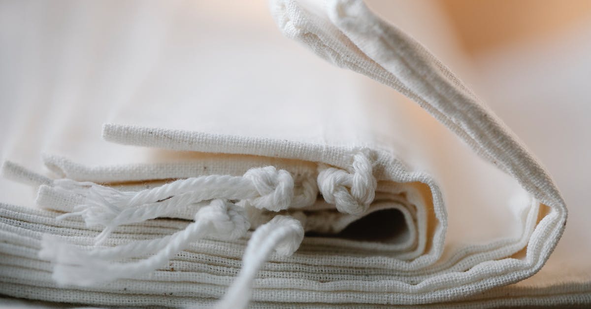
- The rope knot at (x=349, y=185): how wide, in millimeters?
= 10
